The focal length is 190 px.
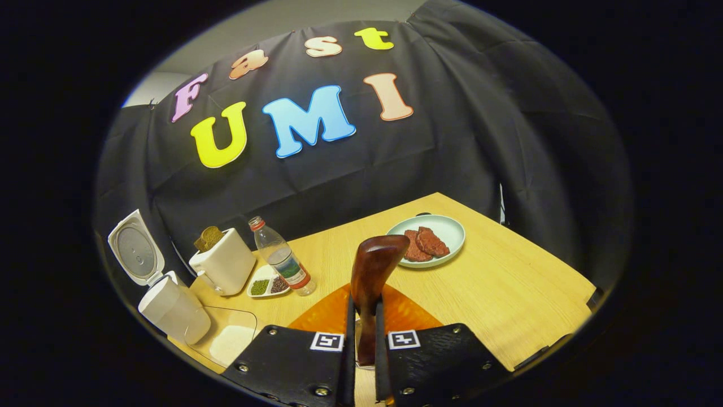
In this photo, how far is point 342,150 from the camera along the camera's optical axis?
788 mm

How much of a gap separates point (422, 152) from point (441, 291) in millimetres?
738

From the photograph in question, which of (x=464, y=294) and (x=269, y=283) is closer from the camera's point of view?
(x=464, y=294)

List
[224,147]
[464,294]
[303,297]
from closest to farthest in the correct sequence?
[464,294], [303,297], [224,147]

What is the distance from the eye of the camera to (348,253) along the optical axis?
0.506 m

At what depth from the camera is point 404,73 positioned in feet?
2.236

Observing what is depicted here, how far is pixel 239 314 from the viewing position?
1.046 feet

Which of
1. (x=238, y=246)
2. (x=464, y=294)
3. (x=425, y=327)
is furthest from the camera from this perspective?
(x=238, y=246)

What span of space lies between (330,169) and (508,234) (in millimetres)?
742

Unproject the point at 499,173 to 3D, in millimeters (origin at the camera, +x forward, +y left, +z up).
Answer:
(642, -623, 171)

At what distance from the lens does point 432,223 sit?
480 mm

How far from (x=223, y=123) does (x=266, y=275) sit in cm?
82.8

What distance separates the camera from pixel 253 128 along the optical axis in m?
0.668

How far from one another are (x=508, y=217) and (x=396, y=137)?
27.23 inches

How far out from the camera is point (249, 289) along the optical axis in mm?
409

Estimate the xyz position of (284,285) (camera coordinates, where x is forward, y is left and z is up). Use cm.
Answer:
(40.7, 20.5, -23.8)

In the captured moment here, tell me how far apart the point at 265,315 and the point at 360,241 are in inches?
14.64

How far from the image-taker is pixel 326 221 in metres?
0.878

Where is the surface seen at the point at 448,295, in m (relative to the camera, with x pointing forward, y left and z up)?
(0.264, -0.155, -0.184)

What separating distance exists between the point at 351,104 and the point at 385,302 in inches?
34.32

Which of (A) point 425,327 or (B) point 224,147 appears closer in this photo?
(A) point 425,327

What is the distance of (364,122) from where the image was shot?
2.498 ft
